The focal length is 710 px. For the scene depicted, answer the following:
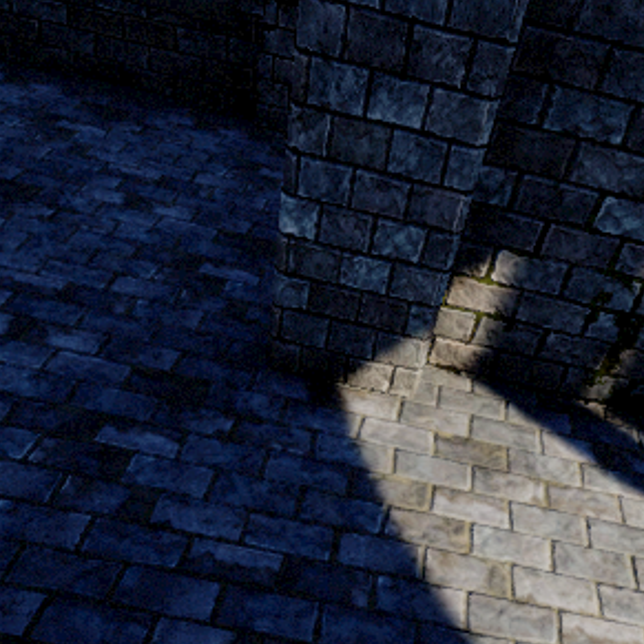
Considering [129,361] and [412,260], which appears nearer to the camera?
[412,260]

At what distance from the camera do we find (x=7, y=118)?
18.7 ft

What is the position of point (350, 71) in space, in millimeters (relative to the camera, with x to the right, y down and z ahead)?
(131, -910, 2885)

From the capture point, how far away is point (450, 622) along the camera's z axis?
2.55 metres

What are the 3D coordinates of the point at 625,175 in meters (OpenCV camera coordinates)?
(1.35, -0.63, 3.16)

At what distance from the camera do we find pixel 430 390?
3738mm

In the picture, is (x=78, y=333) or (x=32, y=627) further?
(x=78, y=333)

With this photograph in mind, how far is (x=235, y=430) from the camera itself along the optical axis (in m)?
3.30

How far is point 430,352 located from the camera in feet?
12.6

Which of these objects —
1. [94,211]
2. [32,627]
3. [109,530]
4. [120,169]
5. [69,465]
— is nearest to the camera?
[32,627]

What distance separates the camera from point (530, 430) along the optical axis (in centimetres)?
357

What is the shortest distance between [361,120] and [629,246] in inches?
55.1

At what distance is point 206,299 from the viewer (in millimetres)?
4147

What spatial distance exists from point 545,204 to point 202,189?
2705 millimetres

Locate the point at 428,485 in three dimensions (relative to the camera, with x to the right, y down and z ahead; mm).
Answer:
(497, 761, 3147)

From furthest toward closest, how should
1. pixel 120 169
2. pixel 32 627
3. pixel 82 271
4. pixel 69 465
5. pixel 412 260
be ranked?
pixel 120 169 → pixel 82 271 → pixel 412 260 → pixel 69 465 → pixel 32 627

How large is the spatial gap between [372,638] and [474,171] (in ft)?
6.23

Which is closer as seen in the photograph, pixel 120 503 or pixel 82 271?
pixel 120 503

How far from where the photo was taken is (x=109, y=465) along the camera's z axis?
3.02m

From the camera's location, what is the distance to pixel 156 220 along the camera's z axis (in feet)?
15.8

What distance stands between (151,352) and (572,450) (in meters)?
2.19

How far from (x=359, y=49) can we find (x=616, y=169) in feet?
4.04

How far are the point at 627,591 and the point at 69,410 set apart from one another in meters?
2.57
